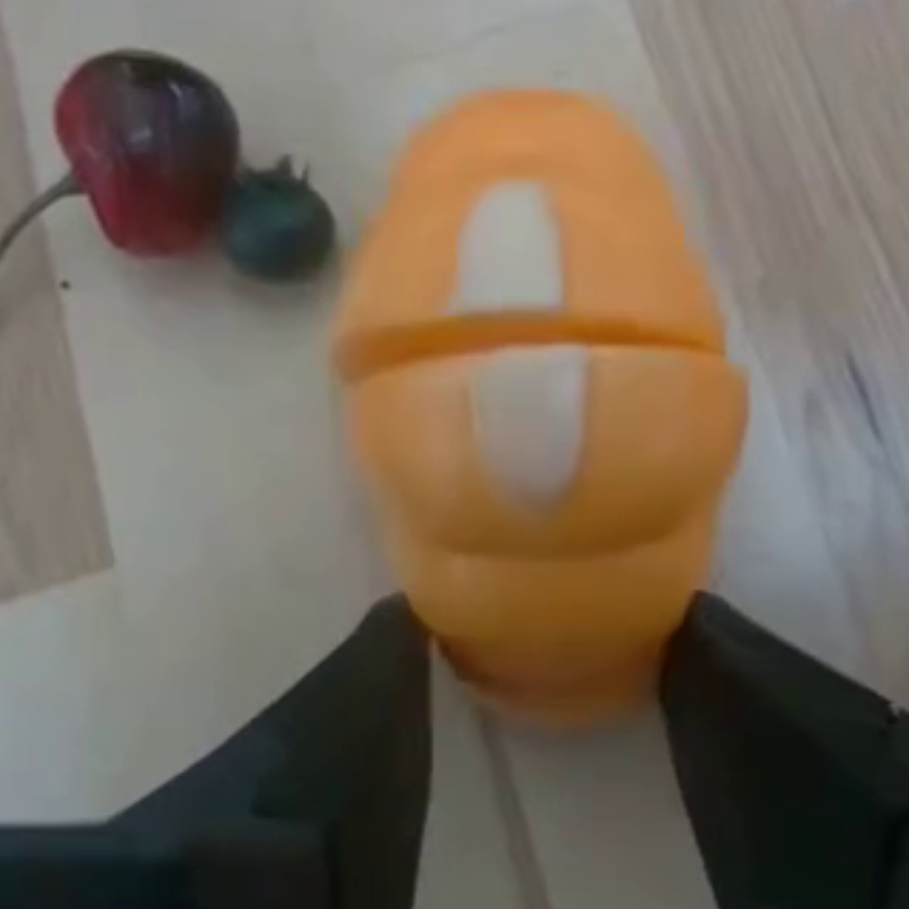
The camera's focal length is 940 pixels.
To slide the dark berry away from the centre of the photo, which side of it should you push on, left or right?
right
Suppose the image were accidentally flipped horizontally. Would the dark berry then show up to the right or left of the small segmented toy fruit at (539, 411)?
right
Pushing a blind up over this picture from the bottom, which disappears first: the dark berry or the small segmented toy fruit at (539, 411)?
the small segmented toy fruit
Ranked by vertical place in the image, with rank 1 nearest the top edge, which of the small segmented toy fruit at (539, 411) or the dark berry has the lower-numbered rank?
the dark berry
